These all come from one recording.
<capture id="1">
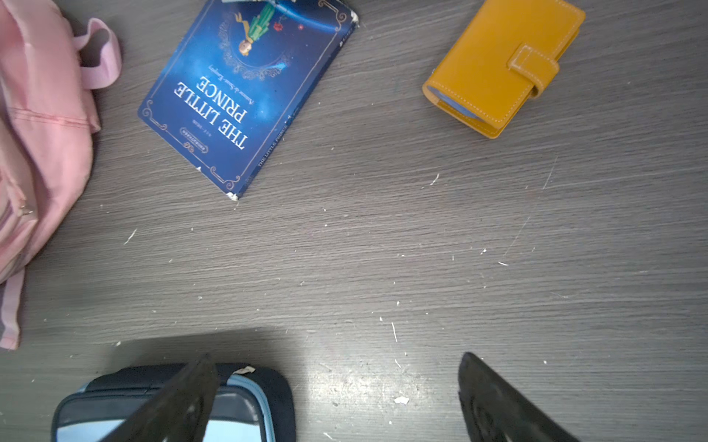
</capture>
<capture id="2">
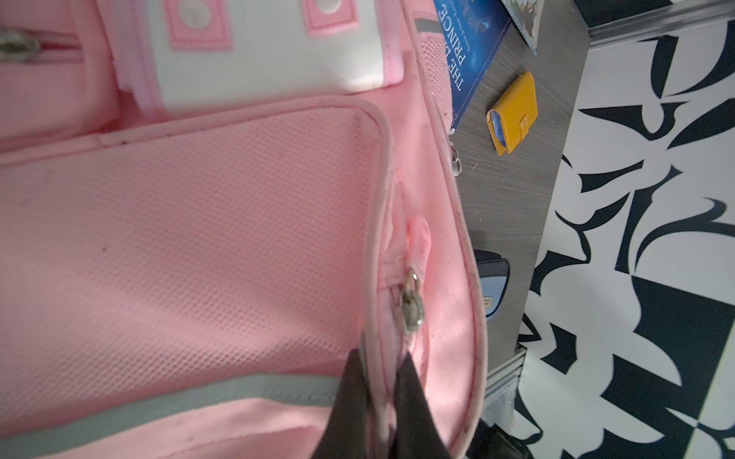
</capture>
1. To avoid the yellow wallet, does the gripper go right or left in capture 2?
left
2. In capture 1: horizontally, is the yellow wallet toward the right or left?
right
